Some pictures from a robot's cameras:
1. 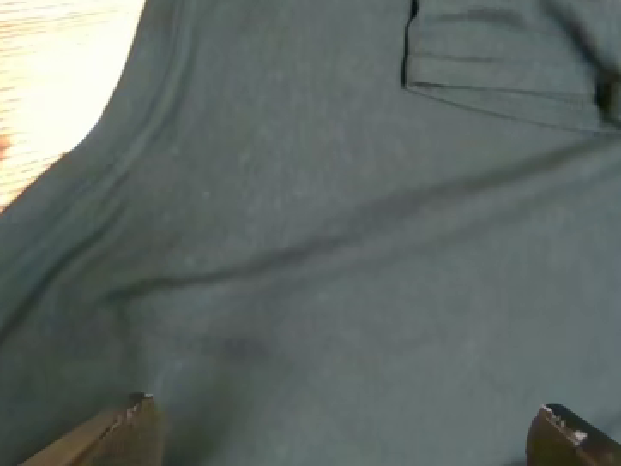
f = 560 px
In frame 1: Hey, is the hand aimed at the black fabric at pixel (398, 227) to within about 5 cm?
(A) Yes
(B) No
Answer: B
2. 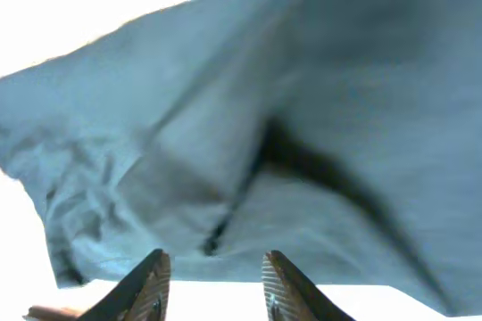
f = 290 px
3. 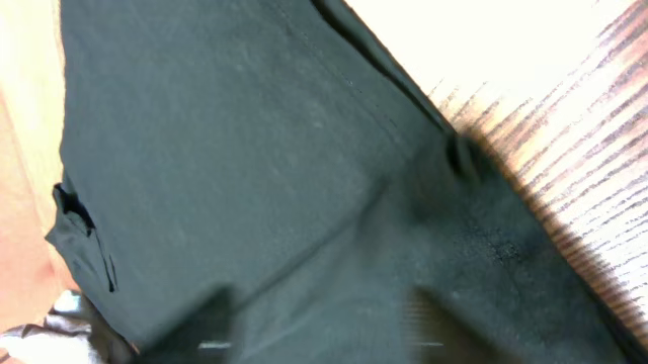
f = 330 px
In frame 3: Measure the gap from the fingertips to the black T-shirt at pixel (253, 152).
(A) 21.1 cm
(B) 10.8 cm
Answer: B
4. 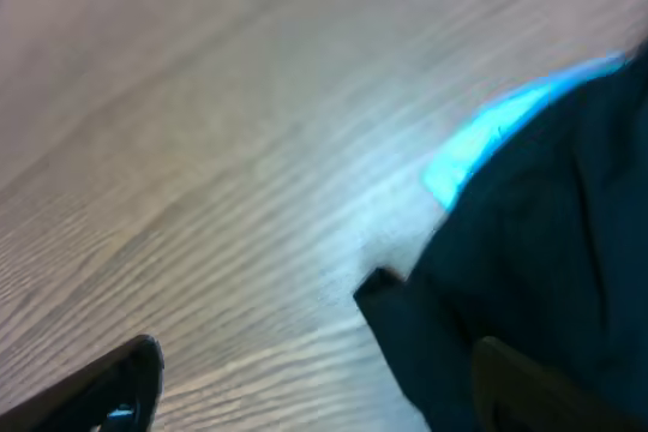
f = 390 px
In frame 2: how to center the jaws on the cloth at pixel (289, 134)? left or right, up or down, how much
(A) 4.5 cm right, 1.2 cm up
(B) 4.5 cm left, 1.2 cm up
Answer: A
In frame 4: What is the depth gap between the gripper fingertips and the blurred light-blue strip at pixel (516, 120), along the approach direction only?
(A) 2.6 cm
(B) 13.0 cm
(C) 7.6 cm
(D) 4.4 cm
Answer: B
